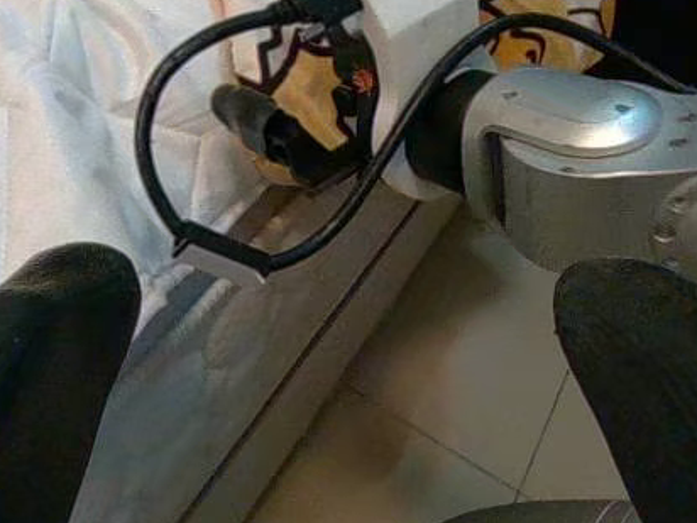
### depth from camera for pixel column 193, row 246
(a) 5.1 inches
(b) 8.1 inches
(b)

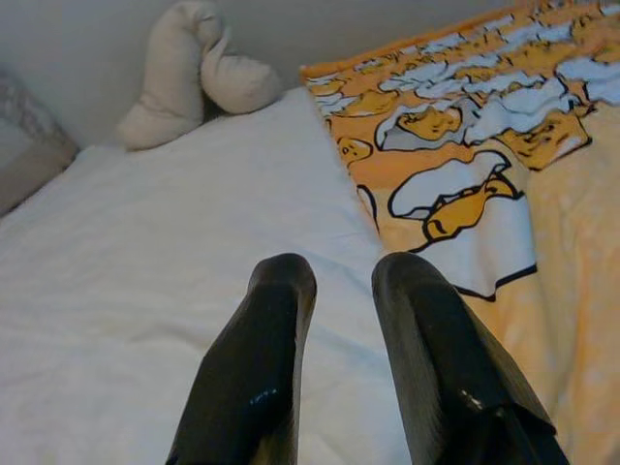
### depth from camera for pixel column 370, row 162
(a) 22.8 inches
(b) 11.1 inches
(a)

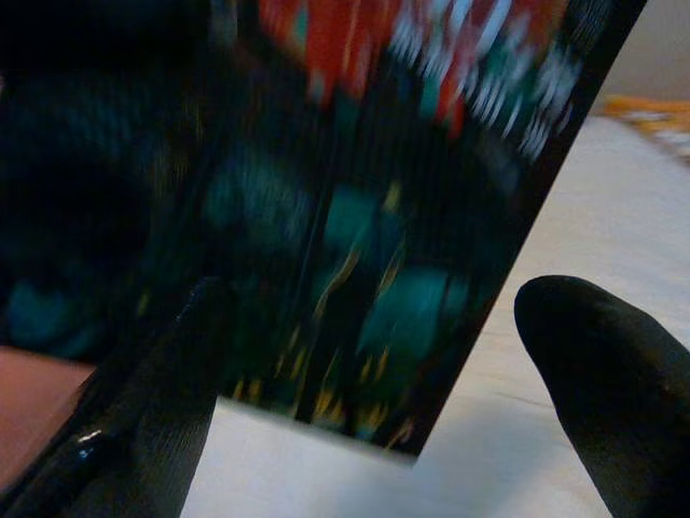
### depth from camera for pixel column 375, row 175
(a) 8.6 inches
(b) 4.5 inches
(b)

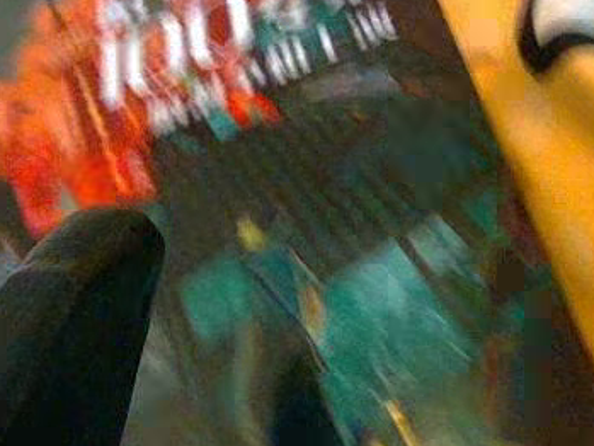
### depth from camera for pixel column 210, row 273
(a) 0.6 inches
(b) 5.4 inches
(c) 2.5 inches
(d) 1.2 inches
(b)

